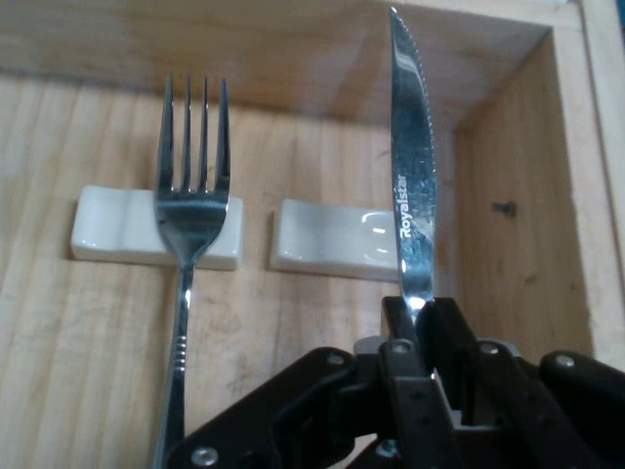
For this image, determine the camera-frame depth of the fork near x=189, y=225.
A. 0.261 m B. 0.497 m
A. 0.261 m
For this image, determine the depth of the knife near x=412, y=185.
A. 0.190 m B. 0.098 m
A. 0.190 m
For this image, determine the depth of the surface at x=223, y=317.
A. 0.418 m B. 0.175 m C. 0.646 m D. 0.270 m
D. 0.270 m
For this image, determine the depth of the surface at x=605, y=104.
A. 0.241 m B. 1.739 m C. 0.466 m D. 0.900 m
A. 0.241 m
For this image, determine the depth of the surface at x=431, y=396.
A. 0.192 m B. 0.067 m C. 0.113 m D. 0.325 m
C. 0.113 m
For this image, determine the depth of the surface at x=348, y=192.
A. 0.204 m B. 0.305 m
B. 0.305 m
